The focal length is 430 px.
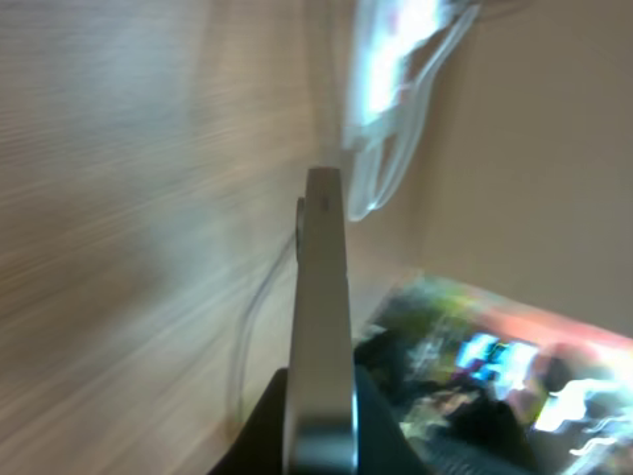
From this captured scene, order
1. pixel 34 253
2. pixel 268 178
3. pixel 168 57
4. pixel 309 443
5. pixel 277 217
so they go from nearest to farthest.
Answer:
pixel 309 443 → pixel 34 253 → pixel 168 57 → pixel 268 178 → pixel 277 217

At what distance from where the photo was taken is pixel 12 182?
16.6cm

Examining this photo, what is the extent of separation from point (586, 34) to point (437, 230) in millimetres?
428

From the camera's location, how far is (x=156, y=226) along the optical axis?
0.239m

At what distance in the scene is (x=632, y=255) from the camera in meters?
0.741

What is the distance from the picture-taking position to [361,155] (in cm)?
46.8

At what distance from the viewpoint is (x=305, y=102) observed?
1.094ft

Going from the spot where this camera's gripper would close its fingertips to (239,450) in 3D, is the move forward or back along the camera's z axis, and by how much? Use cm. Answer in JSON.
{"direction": "back", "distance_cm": 3.6}

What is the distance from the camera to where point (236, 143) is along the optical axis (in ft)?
0.910

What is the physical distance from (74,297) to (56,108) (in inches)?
3.50

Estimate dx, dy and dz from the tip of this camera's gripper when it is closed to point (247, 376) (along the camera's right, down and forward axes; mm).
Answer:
(-65, 96, 304)

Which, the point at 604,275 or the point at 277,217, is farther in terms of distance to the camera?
the point at 604,275

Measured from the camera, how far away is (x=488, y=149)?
0.791 meters

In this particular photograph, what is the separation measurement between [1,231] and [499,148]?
783 mm

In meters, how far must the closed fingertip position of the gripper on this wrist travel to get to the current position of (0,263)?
0.151

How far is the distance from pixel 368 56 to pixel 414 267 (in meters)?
0.618

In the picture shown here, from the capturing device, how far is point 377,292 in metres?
0.728

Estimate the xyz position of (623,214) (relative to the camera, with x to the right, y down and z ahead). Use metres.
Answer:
(0.525, -0.040, 0.721)

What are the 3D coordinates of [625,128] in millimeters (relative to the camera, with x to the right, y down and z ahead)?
(493, -173, 671)

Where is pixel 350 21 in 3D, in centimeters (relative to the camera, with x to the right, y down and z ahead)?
(2.8, -17.9, 35.3)

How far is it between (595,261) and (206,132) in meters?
0.790

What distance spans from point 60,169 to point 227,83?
110 millimetres

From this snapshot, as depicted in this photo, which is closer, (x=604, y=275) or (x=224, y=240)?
(x=224, y=240)

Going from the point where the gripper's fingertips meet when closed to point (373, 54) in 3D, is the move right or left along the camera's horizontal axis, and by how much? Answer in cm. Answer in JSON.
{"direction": "right", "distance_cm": 5.3}

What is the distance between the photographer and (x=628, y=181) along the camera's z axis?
69.8 centimetres

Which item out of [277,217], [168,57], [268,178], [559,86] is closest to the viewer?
[168,57]
